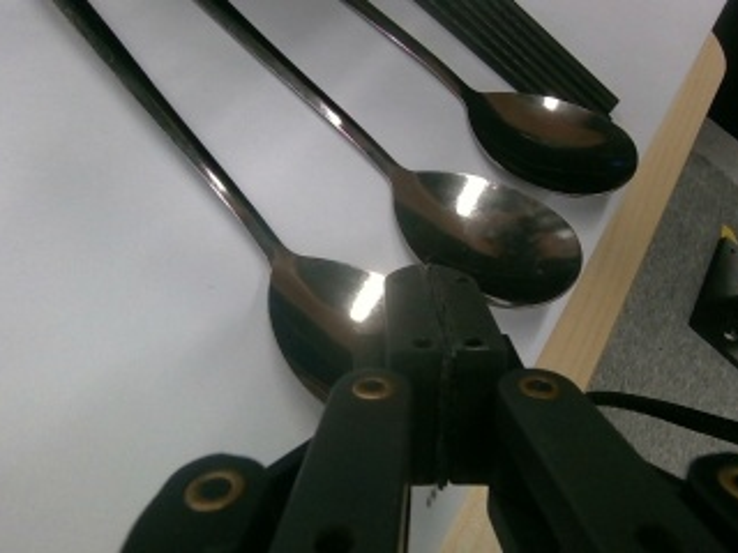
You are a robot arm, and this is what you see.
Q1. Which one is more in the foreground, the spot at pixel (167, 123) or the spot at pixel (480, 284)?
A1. the spot at pixel (480, 284)

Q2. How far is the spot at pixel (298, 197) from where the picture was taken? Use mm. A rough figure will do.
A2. 128 millimeters

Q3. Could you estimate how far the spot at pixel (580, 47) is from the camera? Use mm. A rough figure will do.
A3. 185 millimeters

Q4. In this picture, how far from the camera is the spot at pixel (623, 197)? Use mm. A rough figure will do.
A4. 180 millimeters

